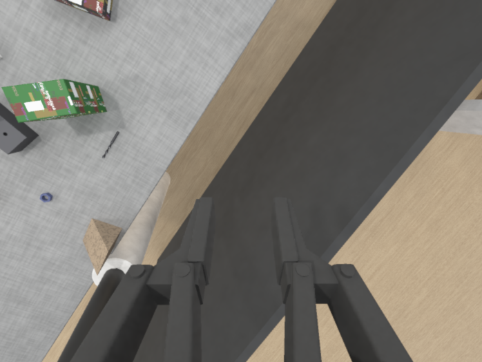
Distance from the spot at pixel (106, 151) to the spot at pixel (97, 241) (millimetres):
174
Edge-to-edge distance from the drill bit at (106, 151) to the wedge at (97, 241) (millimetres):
131
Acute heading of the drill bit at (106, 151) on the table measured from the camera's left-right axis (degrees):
54
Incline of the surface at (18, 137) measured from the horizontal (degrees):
0
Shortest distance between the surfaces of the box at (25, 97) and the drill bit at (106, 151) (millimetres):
36
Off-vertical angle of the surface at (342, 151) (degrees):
0
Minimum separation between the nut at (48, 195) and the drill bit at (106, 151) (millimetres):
123
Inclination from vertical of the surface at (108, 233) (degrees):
0
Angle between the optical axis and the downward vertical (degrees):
20
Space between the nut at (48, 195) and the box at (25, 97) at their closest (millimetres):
147
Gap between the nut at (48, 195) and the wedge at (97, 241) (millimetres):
76
